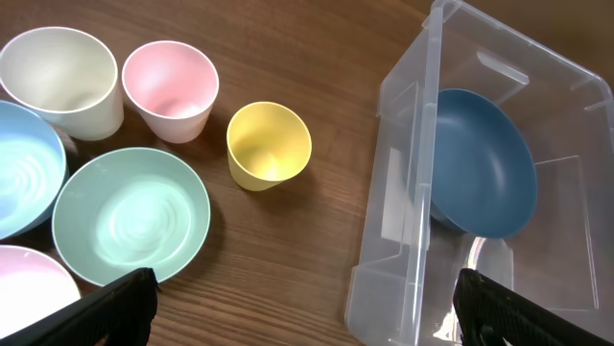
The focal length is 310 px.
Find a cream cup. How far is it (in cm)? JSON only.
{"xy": [62, 78], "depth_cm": 28.2}
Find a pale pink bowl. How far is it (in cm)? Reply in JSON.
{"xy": [28, 287], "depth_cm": 25.8}
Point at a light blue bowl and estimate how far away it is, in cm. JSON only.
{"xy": [19, 168], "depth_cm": 28.0}
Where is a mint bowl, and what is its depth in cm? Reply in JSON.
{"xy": [129, 216], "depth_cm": 29.7}
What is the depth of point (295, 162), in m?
0.31
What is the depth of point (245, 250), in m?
0.33
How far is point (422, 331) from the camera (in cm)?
36.4
